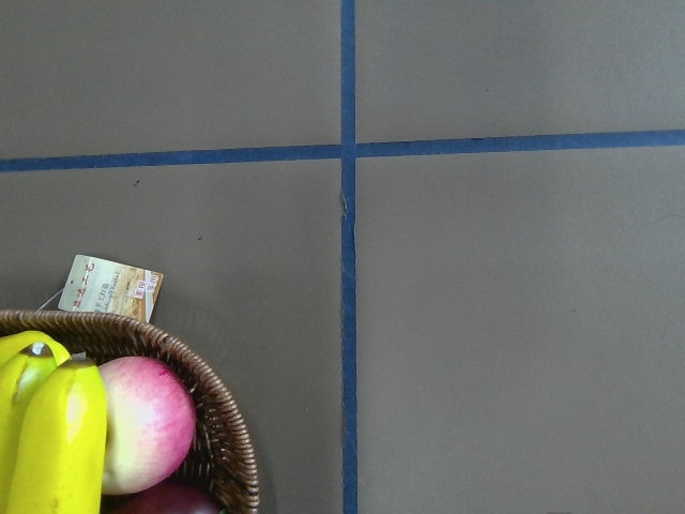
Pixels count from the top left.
Looking at the spot at pixel (119, 100) and the spot at pixel (637, 322), the one further back is the spot at pixel (119, 100).
Ranking the spot at pixel (55, 208) and the spot at pixel (659, 399) by depth, the farther comes out as the spot at pixel (55, 208).
Measured from the camera, the spot at pixel (19, 163) is 38.6cm away.
